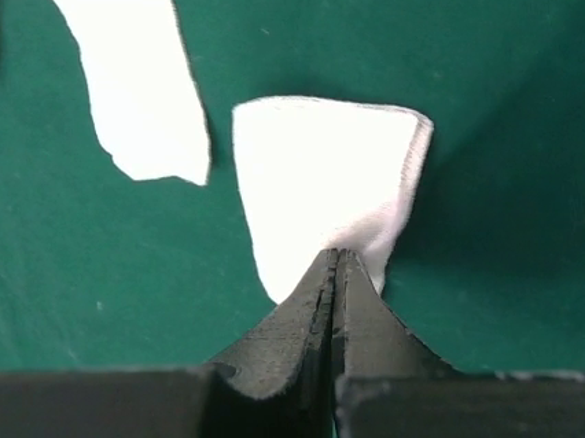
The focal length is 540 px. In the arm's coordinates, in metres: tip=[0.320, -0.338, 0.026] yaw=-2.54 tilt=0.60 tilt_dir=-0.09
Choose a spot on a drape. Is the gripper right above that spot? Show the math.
Drape: at (581, 28)
Where the gripper would land: (350, 246)
Gap right in the image ≈ 0.050 m
Gap up in the image ≈ 0.068 m
Image right, in the arm's axes = (cos(yaw), sin(yaw)) = (cos(-2.54), sin(-2.54)) = (-0.824, -0.566)
Image up, in the arm's axes = (-sin(yaw), cos(yaw)) = (0.566, -0.824)
Move = gap right × image right + gap up × image up = 0.050 × (-0.824, -0.566) + 0.068 × (0.566, -0.824) = (-0.003, -0.084) m
Target = tip + move = (0.320, -0.338) + (-0.003, -0.084) = (0.317, -0.422) m
Distance to move = √((-0.003)² + (-0.084)²) = 0.084 m
Lined up (within 0.02 m)? 0.084 ≥ 0.02, so no
